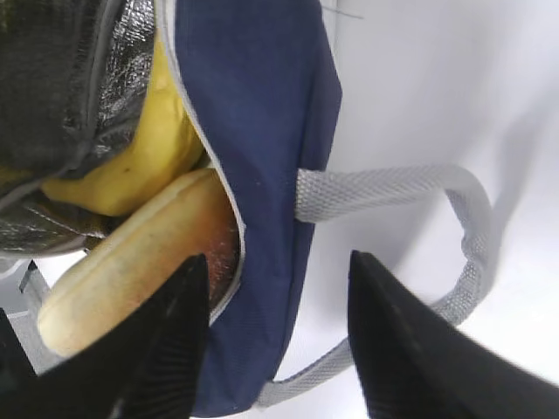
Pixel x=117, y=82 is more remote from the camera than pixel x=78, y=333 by 13.9 cm.
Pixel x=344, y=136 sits 29.1 cm from the camera.
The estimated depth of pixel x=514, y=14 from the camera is 23.5 cm.
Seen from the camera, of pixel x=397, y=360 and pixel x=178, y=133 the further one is pixel x=178, y=133.
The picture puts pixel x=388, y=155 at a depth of 27.3 cm.
